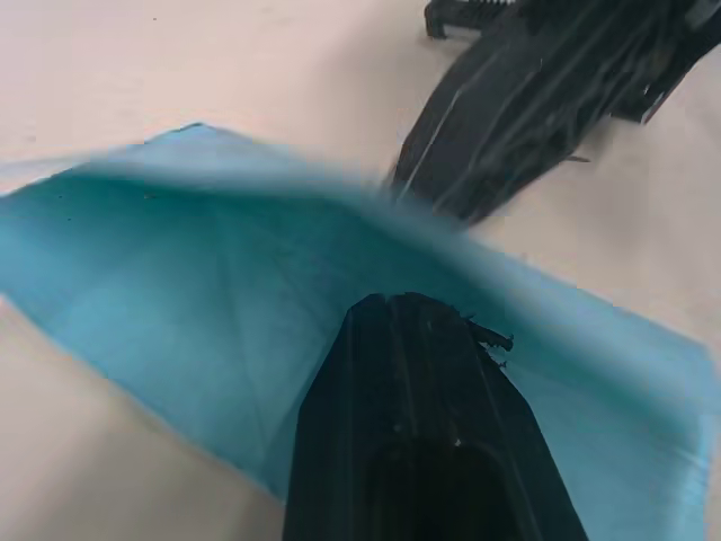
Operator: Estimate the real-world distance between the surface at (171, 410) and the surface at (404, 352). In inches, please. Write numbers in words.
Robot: two inches
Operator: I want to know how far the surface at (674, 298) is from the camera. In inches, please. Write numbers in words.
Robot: four inches
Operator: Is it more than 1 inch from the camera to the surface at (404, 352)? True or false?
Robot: true
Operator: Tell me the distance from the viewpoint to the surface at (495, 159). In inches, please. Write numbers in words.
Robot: three inches
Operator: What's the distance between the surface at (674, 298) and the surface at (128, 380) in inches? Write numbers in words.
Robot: five inches
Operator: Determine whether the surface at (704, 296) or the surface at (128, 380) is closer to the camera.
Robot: the surface at (128, 380)
